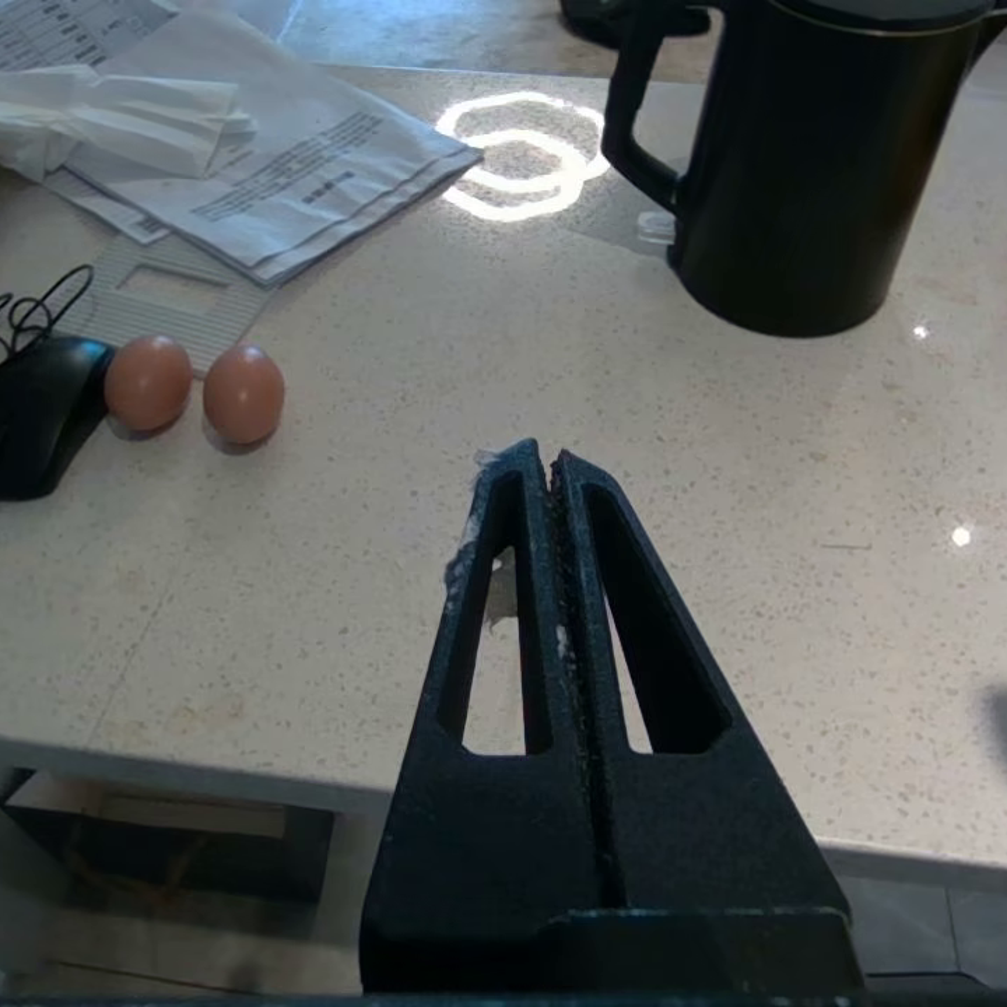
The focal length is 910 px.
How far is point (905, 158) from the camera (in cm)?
47.1
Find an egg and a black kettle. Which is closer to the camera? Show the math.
Egg: at (241, 396), depth ≈ 48.6 cm
Black kettle: at (837, 72), depth ≈ 43.6 cm
Comparison: 43.6 < 48.6
Closer to the camera: black kettle
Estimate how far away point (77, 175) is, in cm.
66.2
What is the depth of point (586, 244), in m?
0.614
